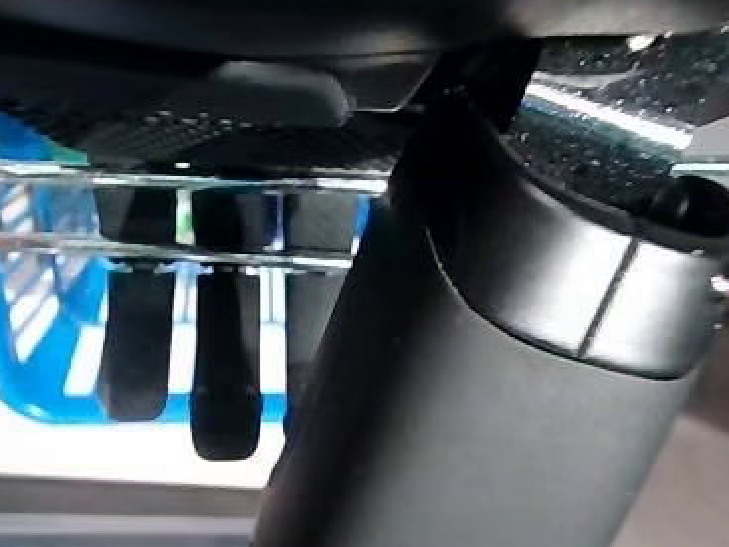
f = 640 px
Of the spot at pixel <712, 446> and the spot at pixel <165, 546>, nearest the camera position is the spot at pixel <165, 546>.
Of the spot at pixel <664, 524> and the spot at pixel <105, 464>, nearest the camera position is the spot at pixel <105, 464>.
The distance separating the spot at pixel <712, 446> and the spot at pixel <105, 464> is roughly 84.6 centimetres.
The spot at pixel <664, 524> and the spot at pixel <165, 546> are 72.0 centimetres apart.
